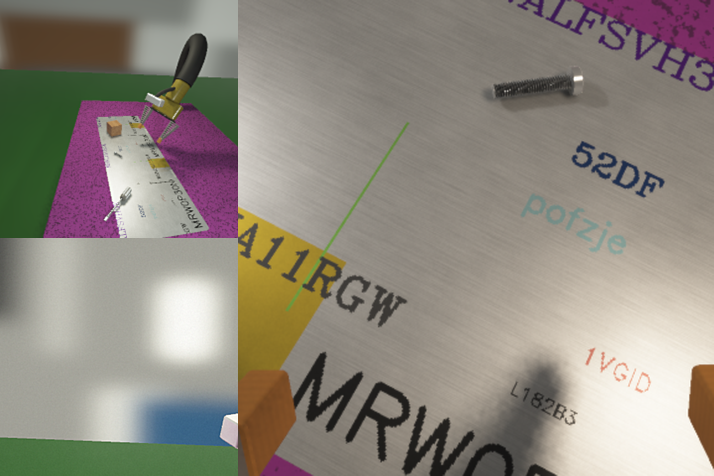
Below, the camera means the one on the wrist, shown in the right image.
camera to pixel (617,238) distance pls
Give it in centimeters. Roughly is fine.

About 19cm from the camera.

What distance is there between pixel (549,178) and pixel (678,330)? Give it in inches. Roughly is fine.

My estimate is 3in.

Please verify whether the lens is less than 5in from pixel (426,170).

No

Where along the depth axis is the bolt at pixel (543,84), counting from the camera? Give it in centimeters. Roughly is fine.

It's 20cm away.

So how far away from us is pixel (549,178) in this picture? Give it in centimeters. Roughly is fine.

Looks like 20cm.

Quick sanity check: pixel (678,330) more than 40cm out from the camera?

No

